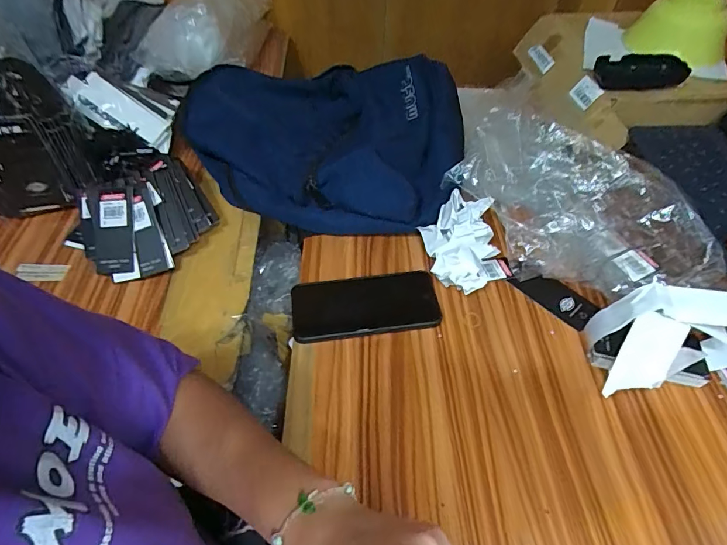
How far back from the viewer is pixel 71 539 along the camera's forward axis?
18.9 centimetres

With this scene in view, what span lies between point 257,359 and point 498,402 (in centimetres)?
32.7

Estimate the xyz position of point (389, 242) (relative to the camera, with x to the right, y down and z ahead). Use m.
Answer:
(0.035, -0.041, 0.583)

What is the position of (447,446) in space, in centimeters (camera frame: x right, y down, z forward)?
(8.3, 17.1, 41.7)

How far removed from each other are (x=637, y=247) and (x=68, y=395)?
1.820 ft

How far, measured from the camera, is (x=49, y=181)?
563mm

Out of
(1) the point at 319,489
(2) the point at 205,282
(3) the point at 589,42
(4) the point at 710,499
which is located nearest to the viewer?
(1) the point at 319,489

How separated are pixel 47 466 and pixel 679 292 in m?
0.501

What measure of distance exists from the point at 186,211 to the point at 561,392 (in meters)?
0.496

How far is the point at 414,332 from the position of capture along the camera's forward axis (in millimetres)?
487

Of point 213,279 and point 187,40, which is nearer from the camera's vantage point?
point 213,279

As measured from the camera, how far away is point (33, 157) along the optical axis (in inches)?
21.07

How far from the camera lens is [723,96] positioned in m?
0.559

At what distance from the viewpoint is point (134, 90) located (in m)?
0.651

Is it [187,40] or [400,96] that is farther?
[187,40]

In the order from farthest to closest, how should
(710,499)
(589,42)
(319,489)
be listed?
(589,42), (710,499), (319,489)

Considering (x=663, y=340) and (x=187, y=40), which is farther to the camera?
(x=187, y=40)

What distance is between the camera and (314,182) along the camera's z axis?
0.542m

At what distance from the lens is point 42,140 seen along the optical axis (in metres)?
0.531

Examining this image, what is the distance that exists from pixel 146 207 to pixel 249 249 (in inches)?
5.39

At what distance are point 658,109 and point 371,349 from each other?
481 mm

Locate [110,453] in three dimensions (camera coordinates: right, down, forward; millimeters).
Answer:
(-143, 103, 241)

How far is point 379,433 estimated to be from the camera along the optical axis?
1.390 feet
